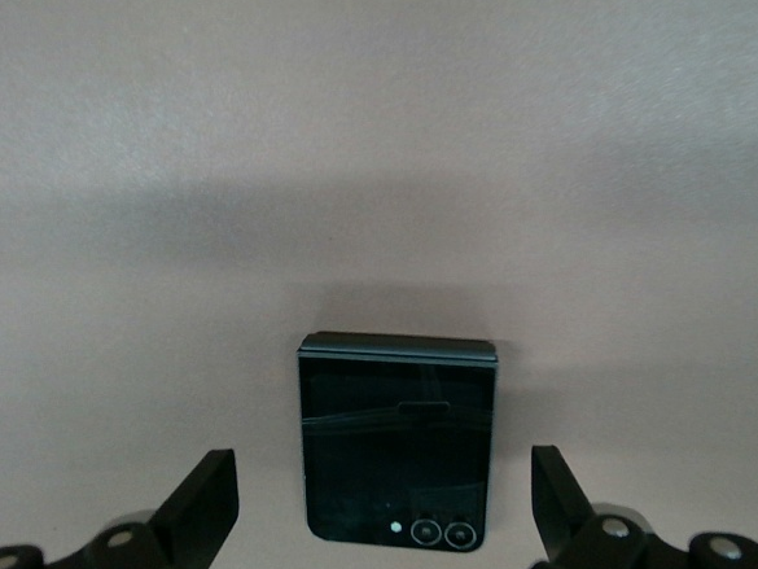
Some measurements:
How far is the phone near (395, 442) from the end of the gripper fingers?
Approximately 1.8cm.
